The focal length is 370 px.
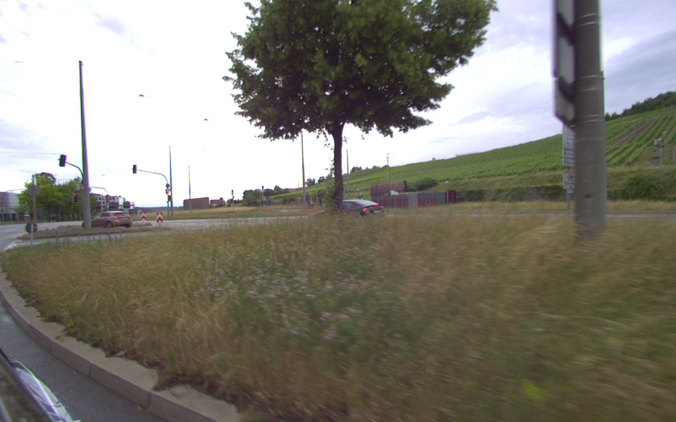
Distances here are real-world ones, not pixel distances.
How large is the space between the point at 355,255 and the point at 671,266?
3.79 metres

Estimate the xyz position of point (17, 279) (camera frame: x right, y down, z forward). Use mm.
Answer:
(-6369, 1331, 7283)

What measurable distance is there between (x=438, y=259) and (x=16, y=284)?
771cm

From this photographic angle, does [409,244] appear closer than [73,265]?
Yes

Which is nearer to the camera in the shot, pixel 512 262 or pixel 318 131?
pixel 512 262

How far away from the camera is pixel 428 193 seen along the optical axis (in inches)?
2540

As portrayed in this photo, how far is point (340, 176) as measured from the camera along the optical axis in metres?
10.1

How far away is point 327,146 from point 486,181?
6032 cm

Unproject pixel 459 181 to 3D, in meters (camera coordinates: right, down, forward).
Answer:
(22.93, -5.42, 69.75)

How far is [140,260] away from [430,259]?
5.62m

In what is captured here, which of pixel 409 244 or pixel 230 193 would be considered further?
pixel 230 193

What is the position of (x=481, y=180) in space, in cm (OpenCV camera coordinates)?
(2558, -522, 6561)

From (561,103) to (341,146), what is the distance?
19.5 ft

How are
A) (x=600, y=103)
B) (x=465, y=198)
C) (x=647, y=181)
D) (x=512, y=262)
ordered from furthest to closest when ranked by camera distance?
(x=465, y=198)
(x=647, y=181)
(x=600, y=103)
(x=512, y=262)

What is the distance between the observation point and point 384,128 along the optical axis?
31.6ft

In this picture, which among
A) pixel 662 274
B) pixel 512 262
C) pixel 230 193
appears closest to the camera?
pixel 662 274

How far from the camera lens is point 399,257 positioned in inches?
231

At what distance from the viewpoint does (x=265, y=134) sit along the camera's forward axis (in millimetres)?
9883

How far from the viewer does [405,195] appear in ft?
226

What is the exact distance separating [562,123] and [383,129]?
55.1 feet

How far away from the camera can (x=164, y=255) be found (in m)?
7.29

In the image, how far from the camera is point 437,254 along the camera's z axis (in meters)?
4.97

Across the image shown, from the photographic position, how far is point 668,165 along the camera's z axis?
53098 millimetres
